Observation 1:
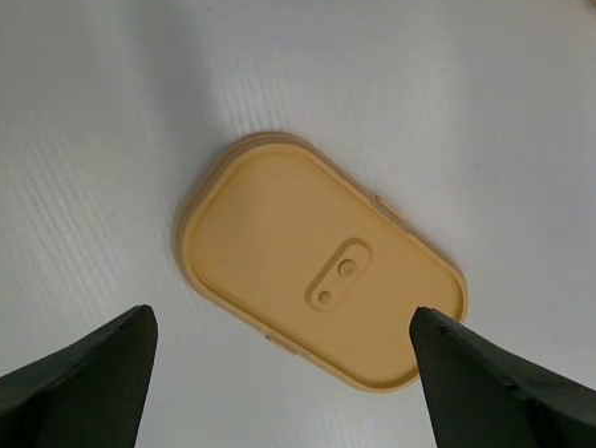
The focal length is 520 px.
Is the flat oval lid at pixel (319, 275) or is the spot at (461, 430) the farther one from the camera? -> The flat oval lid at pixel (319, 275)
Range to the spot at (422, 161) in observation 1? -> 30.1 centimetres
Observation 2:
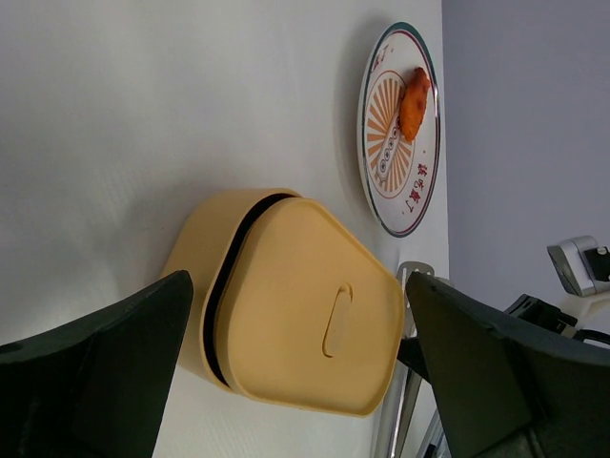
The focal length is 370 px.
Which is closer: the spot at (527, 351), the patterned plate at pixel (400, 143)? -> The spot at (527, 351)
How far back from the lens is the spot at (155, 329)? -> 11.2 centimetres
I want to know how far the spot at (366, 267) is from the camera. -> 25.4 centimetres
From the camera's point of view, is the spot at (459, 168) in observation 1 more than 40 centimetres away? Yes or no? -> No
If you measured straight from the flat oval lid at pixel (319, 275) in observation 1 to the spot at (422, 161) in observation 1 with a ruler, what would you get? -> 8.9 centimetres
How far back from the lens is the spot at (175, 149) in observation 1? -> 26.4 centimetres
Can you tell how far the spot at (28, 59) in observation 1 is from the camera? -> 23.7 centimetres
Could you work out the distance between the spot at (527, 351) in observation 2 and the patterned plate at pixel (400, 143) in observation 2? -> 34.9 centimetres
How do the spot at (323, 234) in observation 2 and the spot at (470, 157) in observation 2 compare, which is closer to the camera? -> The spot at (323, 234) in observation 2
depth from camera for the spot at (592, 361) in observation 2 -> 6.1 centimetres
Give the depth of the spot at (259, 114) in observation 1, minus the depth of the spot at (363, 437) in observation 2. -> -12.8 centimetres
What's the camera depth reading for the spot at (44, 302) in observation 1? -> 26.7 centimetres
